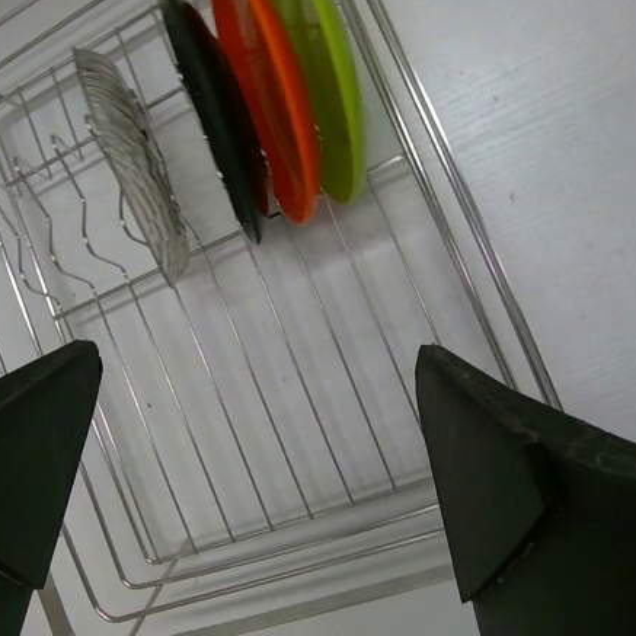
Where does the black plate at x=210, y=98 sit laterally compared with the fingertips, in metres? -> left: 0.025 metres
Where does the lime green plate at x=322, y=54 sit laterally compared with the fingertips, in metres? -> right: 0.025 metres
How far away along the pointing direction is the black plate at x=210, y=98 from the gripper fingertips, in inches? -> 6.0 inches
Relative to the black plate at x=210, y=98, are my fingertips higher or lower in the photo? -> lower
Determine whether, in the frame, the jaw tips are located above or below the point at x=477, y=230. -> below
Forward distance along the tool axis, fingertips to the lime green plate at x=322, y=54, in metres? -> 0.156 metres
